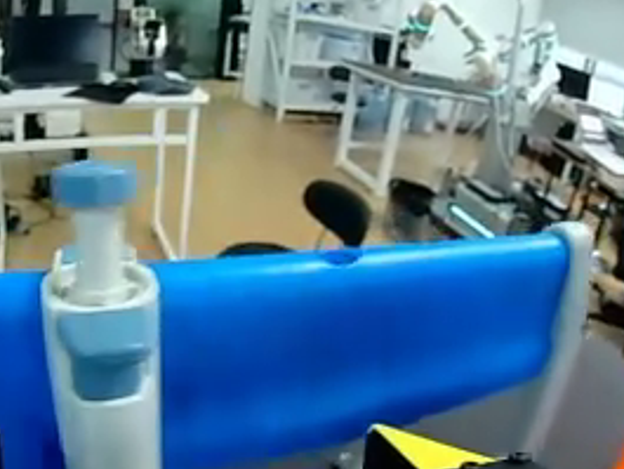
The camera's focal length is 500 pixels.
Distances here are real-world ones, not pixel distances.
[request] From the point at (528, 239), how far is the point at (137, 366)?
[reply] 17.6 centimeters
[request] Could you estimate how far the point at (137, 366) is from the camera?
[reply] 9.3 centimeters
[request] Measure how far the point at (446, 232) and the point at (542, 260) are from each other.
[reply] 269.6 centimeters
